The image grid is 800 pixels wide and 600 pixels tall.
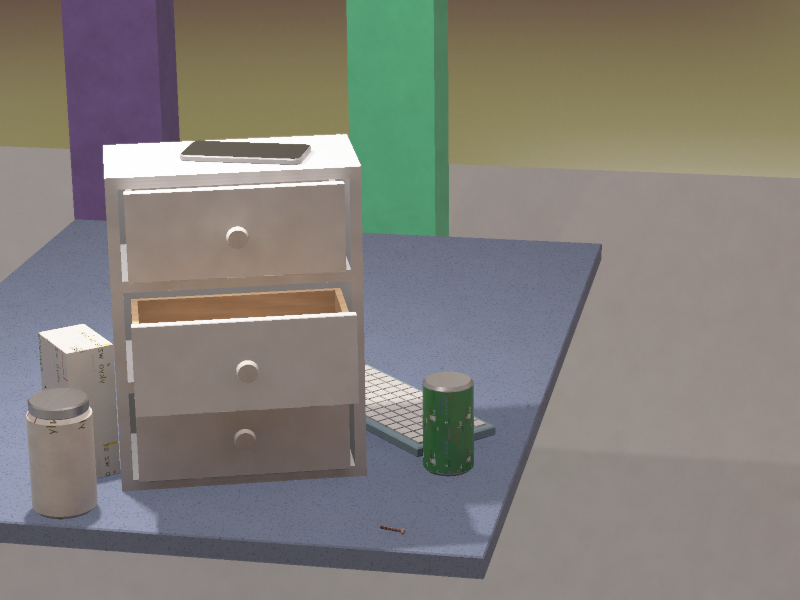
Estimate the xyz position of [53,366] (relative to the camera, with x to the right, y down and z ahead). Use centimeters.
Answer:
(-44.2, 8.5, 280.3)

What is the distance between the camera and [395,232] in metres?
4.908

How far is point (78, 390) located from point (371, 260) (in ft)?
3.448

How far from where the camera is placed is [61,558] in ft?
14.681

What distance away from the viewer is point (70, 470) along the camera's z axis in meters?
2.685

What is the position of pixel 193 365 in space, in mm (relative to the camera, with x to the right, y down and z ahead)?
(-246, 78, 2616)

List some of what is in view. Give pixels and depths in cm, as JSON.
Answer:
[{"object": "phone", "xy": [246, 152], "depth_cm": 273.3}]

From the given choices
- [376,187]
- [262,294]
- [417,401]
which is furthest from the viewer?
[376,187]

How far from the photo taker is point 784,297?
5989mm

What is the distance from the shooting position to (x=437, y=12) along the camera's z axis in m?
4.776

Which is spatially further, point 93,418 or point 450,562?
point 93,418

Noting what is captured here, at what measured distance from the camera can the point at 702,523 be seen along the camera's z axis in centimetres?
459.8

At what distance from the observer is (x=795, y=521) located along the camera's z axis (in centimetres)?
460.2

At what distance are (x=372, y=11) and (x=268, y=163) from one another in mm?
2102

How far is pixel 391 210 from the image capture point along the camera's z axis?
4893 millimetres

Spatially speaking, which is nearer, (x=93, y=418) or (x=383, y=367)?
(x=93, y=418)

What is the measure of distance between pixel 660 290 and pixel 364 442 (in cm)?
334.4

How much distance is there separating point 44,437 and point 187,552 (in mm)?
223
